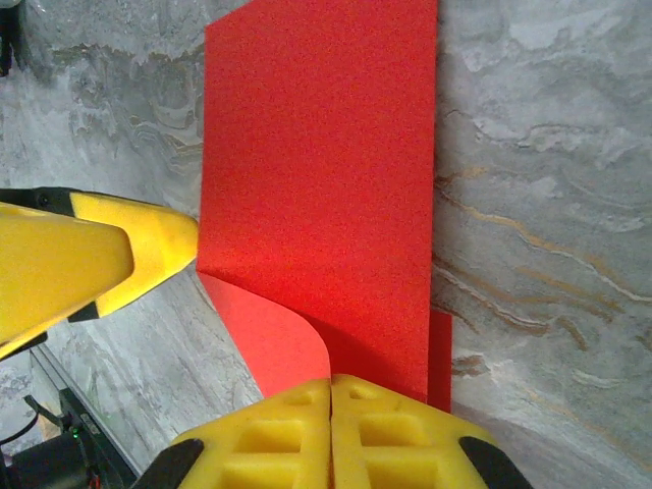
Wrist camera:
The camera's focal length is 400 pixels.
> From where this photo was taken, how far away is the point at (x=390, y=321) in centimetres? Return JSON.
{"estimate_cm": 11.5}
> Determine the distance from the point at (x=73, y=233) to the point at (x=319, y=344). In centimetres, please. Return JSON.
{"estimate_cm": 7.7}
> Next, the distance between the point at (x=25, y=221) and the point at (x=626, y=33). In centimetres, please. Return JSON.
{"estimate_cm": 14.2}
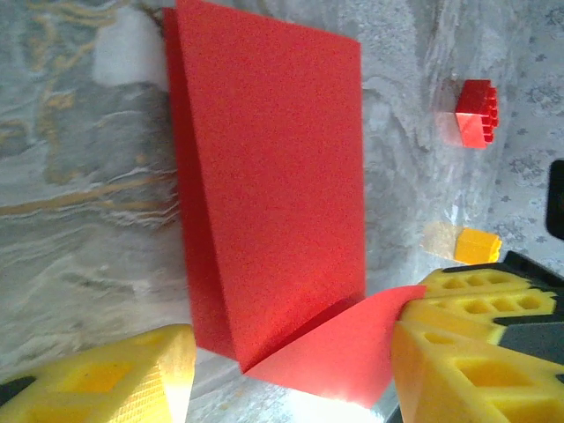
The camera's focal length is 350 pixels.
> From where this photo was taken, how far away is the point at (x=397, y=341) in centimetres? Return JSON.
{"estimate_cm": 8.8}
> Determine the distance from the point at (x=28, y=174) to the point at (x=196, y=246). In centimetres, please. Return JSON.
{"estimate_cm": 4.3}
> Next, the distance between the point at (x=397, y=341) and the point at (x=429, y=173). In centimetres, please. Return JSON.
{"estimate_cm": 21.3}
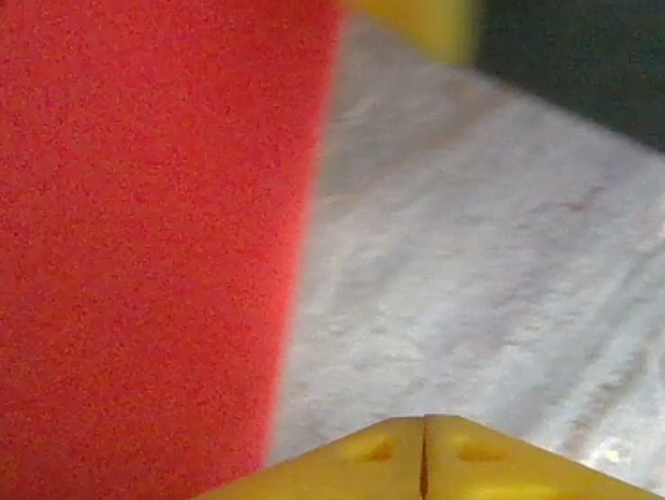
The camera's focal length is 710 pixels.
> From where this photo was taken, how far away is the point at (x=164, y=303) in centimetres? Return JSON.
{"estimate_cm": 9.6}
> Determine the distance from the point at (x=212, y=60) to the point at (x=164, y=303). In centimetres, please. Return JSON.
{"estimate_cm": 3.2}
> Next, the distance between the point at (x=567, y=0) and the point at (x=17, y=96). In centimetres, please. Return JSON.
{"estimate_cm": 5.7}
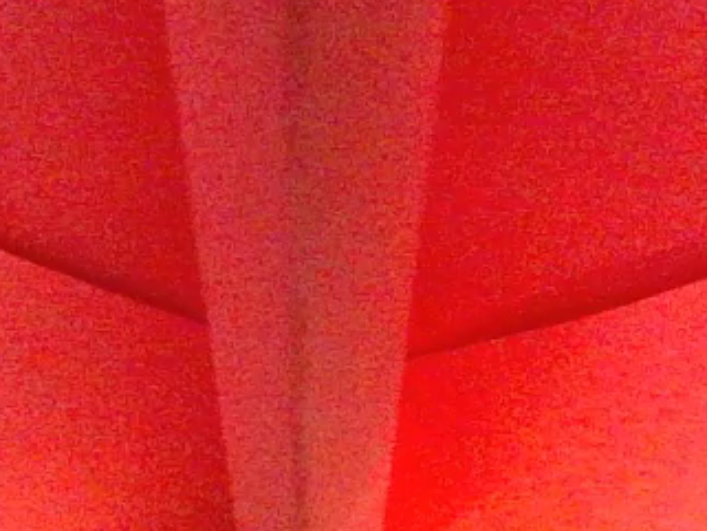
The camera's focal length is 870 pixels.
> From where this photo was taken, how far away is the point at (x=639, y=380) in centimetres? Return JSON.
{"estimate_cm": 8.0}
> Determine the distance from the point at (x=441, y=342) to the point at (x=84, y=283). In centimetres, please. Return JSON.
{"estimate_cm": 3.2}
> Next, the distance between the point at (x=639, y=380) and the point at (x=18, y=397). In centimetres, please. Return JSON.
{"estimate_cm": 5.7}
